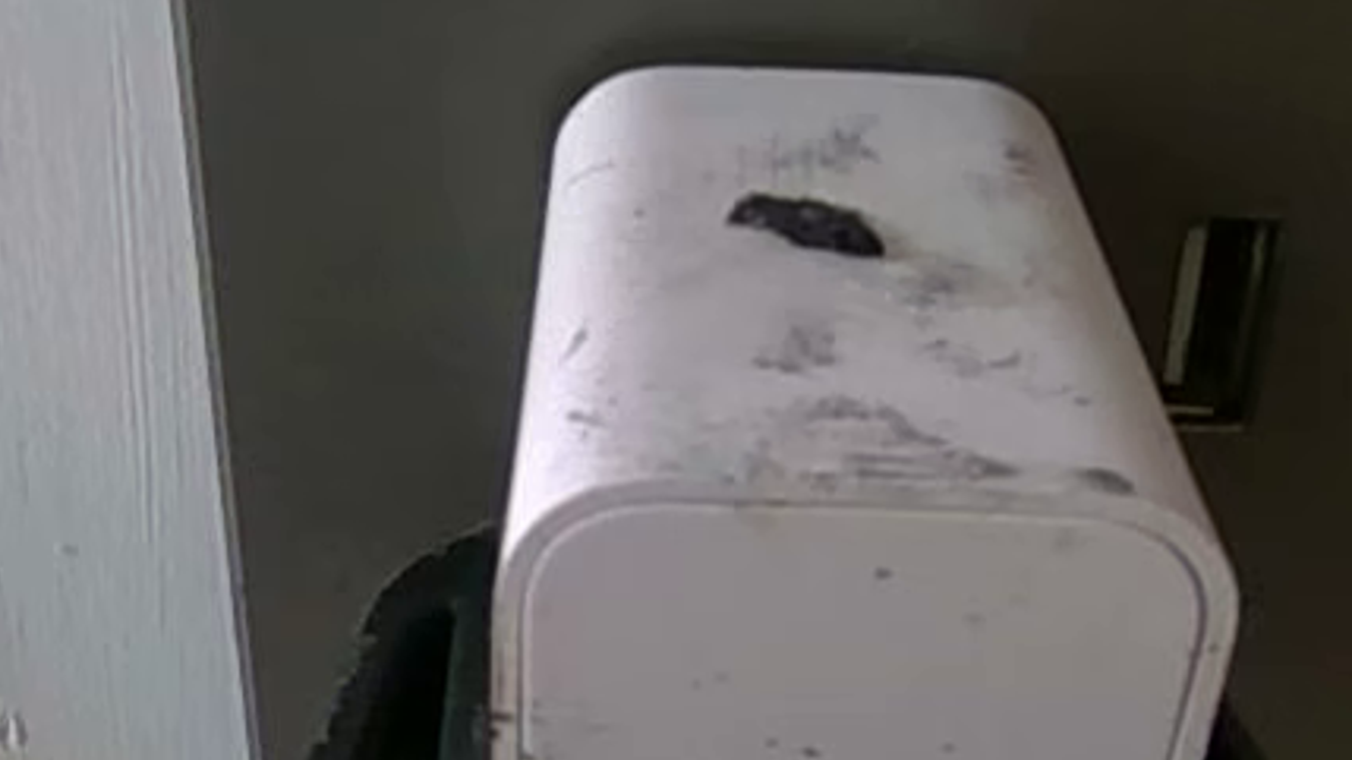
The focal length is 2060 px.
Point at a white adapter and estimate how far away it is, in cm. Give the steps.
Location: (871, 594)
Edge pixels: (494, 714), (1199, 755)
Size in the image = sqrt((1199 - 494)**2 + (755 - 714)**2) = 706 px
Actual size ~ 3.0 cm
Distance = focal length * actual size / size in the image = 2060 * 3.0 / 706 = 8.8 cm
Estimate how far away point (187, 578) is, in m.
0.16
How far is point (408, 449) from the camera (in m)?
0.14
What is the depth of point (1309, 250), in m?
0.13
